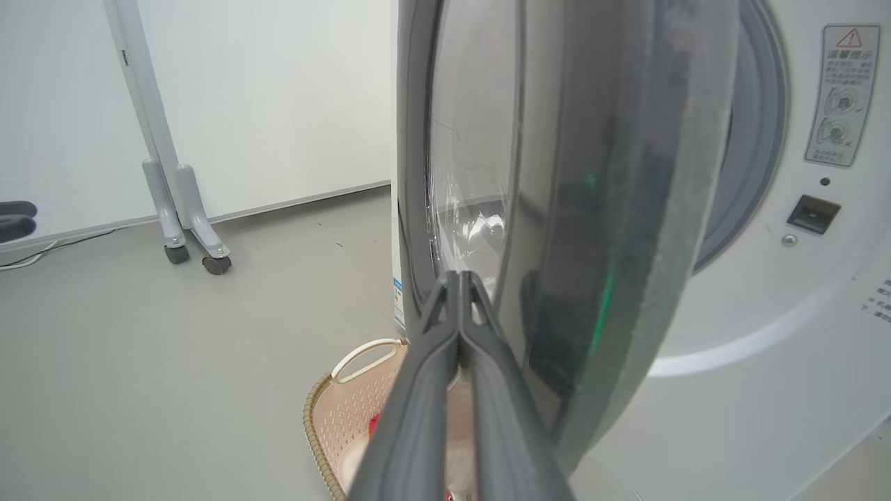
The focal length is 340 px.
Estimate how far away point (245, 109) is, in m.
0.95
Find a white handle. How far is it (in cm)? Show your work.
Position in the image: (385, 342)
Opposite edges: (331, 376), (397, 339)
Size in the image = √((397 − 331)² + (376 − 339)²) = 76 px
Physical size ≈ 10.2 cm
Depth = focal length × physical size ÷ size in the image = 340 × 10.2 ÷ 76 = 45.6 cm
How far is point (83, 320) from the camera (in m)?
0.65
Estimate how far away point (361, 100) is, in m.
1.15
